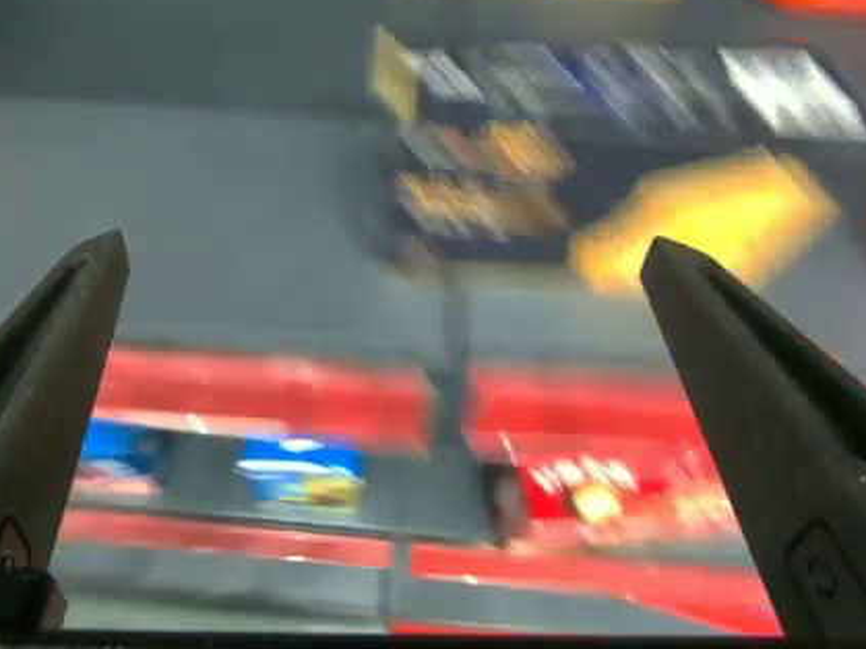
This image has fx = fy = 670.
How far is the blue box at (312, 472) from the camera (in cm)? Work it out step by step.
True size ≈ 10.4 cm
Edge pixels: (238, 466), (362, 477)
Apparent size = sqrt((362 - 238)^2 + (477 - 466)^2) = 124 px
Distance = focal length * true size / apparent size = 670 * 10.4 / 124 = 56.2 cm
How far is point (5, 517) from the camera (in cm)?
7.7
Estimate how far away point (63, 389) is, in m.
0.094
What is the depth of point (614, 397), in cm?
27.9
